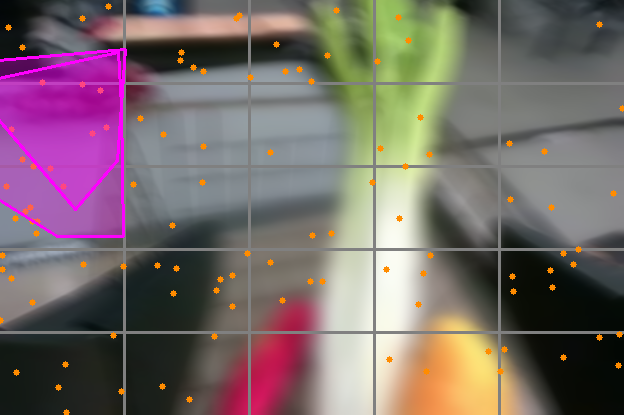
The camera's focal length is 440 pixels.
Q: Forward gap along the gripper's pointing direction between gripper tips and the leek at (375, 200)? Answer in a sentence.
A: The approach depth from the fingertips to the leek at (375, 200) is about 16.3 cm.
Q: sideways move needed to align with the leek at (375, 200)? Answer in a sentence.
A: The lateral move that lines the hand up with the leek at (375, 200) is 2.2 cm right.
